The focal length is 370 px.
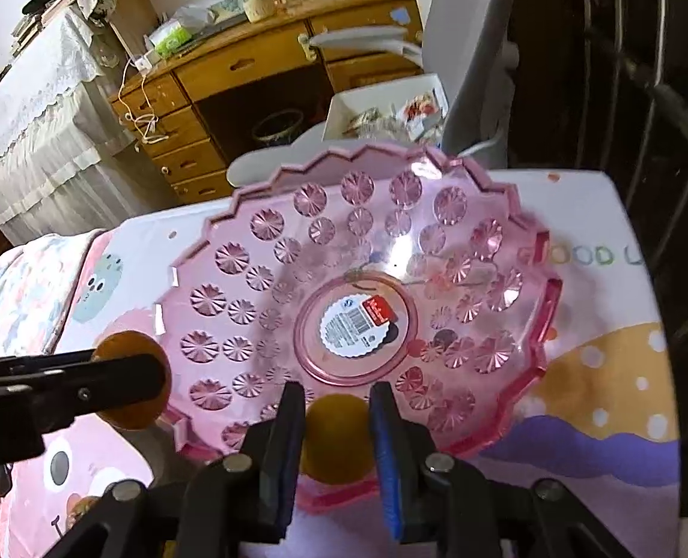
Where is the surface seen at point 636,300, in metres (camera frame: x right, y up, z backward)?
(0.227, -0.013, -0.220)

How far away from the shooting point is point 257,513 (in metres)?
0.063

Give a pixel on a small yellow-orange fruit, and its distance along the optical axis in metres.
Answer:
(336, 438), 0.115 metres

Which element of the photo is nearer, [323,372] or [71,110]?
[323,372]

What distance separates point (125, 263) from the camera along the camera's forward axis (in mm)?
443

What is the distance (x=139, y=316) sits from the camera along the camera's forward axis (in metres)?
0.369

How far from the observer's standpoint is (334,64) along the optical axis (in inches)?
37.90

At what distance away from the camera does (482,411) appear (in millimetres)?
158

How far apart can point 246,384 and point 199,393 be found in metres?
0.038

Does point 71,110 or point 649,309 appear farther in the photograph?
point 71,110

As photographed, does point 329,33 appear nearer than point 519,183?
No

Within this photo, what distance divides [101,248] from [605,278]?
931 mm

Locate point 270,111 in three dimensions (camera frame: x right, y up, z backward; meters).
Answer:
(-0.332, 0.770, -1.537)

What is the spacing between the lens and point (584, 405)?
7.64 inches

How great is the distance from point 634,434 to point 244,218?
1.148 ft

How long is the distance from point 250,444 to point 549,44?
2.519 ft

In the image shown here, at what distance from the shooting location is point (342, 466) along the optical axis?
115 millimetres

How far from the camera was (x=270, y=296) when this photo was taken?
308mm
